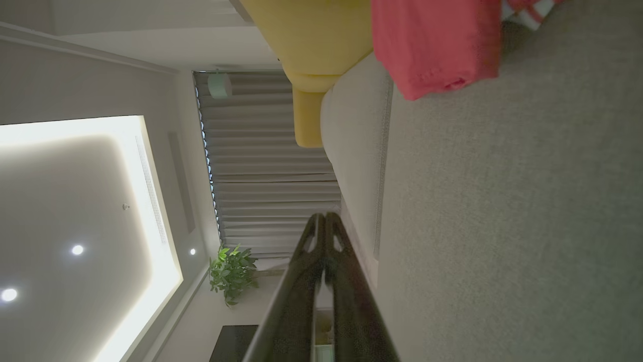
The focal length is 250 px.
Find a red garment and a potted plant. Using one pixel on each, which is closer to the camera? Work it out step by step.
Red garment: at (436, 35), depth ≈ 15.9 cm
Potted plant: at (233, 267), depth ≈ 338.8 cm
Depths: 15.9 < 338.8
Closer: red garment
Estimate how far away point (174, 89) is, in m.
3.240
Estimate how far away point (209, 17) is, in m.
1.481
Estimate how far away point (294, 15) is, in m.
0.519
